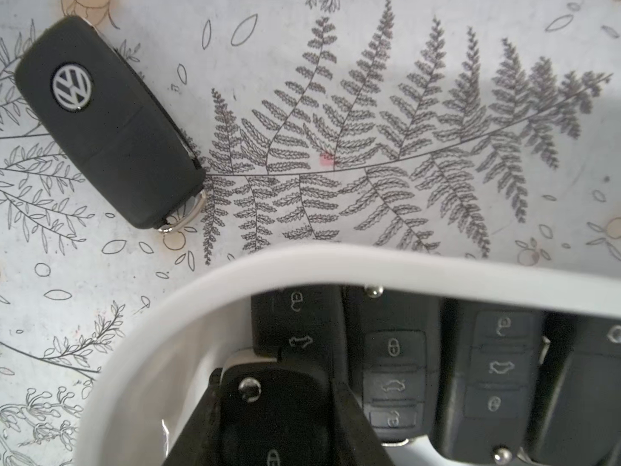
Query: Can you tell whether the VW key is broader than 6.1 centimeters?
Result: no
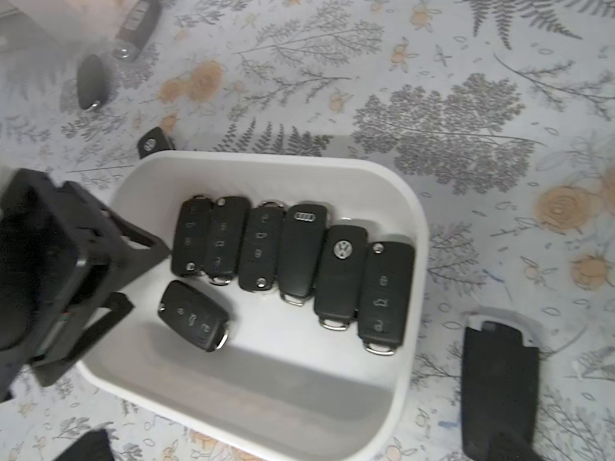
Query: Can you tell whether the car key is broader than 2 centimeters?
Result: yes
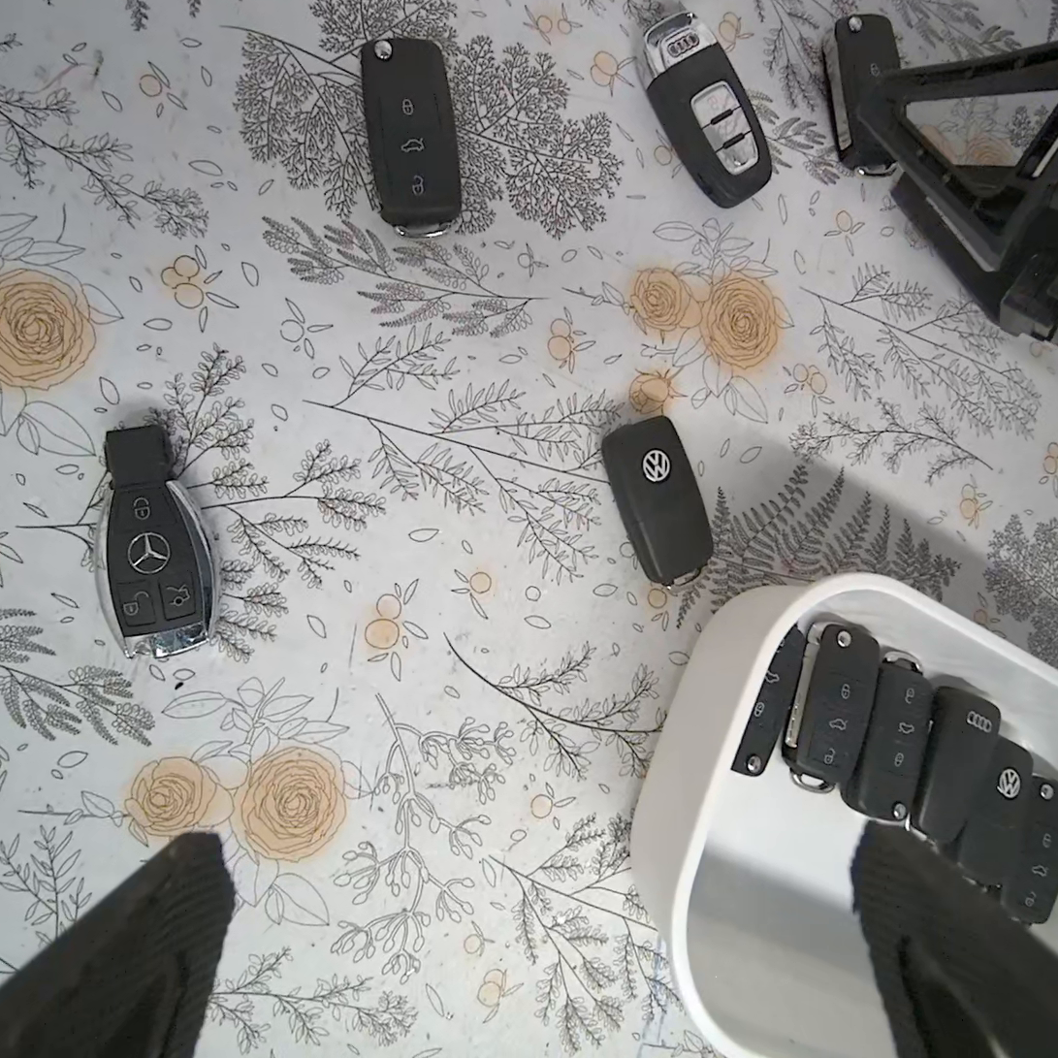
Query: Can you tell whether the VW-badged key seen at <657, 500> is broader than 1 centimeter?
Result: yes
